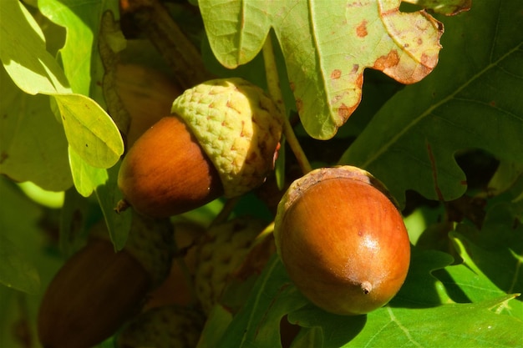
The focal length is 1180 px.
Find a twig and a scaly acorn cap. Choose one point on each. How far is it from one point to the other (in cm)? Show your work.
Twig: at (281, 105), depth ~ 18.3 cm
Scaly acorn cap: at (233, 129), depth ~ 18.0 cm
Offset across the image ~ 0.8 cm
Depth offset = 18.3 - 18.0 = 0.3 cm
Total distance = sqrt(offset across the image**2 + depth offset**2) = sqrt(0.8**2 + 0.3**2) = 0.9 cm
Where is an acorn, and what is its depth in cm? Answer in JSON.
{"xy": [203, 148], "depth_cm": 17.9}
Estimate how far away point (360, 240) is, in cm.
15.9
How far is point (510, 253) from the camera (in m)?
0.185
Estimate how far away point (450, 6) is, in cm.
17.1
